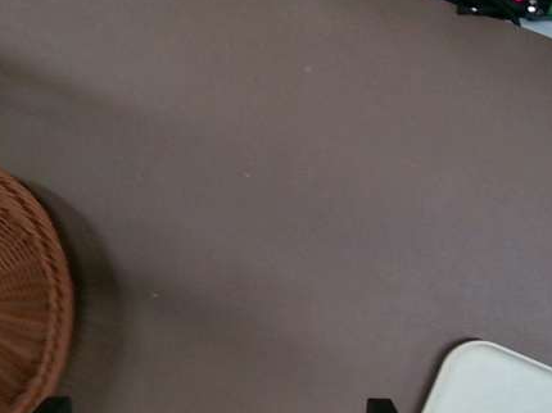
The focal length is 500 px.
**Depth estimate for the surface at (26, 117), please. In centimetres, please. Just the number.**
49.3

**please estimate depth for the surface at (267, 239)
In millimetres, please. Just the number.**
458

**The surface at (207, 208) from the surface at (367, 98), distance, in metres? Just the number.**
0.179

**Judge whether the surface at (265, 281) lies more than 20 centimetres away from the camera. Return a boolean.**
True

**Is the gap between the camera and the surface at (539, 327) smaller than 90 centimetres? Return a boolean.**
True

